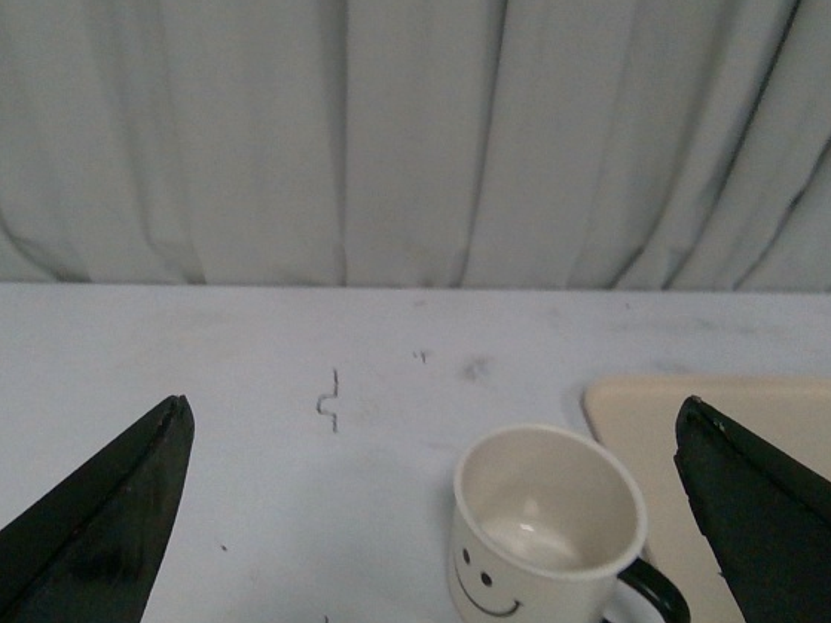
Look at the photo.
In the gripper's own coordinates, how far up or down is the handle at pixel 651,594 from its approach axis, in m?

0.192 down

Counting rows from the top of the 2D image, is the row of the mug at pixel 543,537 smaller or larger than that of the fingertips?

larger

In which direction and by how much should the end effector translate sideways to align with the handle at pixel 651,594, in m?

0.121 to the right

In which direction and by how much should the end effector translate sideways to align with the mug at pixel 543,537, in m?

0.102 to the right

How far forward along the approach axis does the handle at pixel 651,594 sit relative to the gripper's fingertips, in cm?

8.3

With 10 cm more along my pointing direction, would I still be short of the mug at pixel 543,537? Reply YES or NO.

YES

